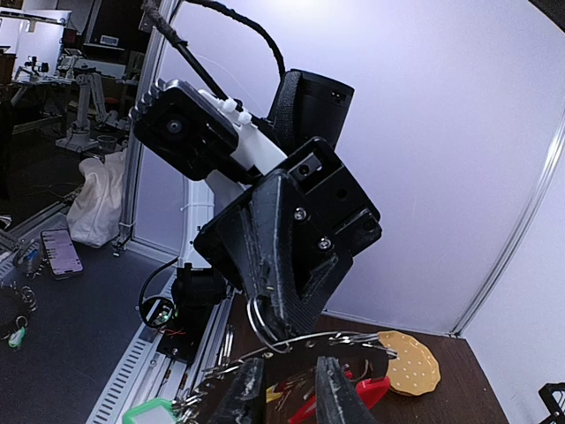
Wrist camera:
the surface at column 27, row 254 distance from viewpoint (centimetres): 50.2
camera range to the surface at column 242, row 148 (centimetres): 16.8
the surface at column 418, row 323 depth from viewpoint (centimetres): 80.3
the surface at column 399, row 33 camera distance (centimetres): 52.6
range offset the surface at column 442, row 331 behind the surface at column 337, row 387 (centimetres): 74.2
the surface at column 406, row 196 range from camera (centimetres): 66.7
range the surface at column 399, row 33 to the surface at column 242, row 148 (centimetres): 55.7
